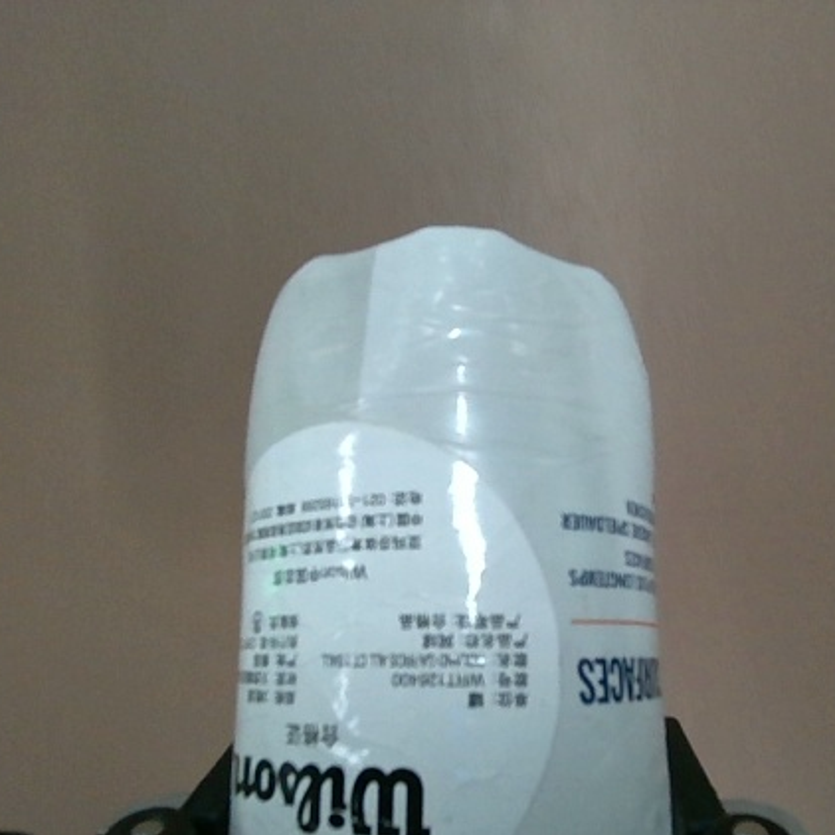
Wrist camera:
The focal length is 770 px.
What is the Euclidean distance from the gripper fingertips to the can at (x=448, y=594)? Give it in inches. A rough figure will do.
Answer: ~3 in.
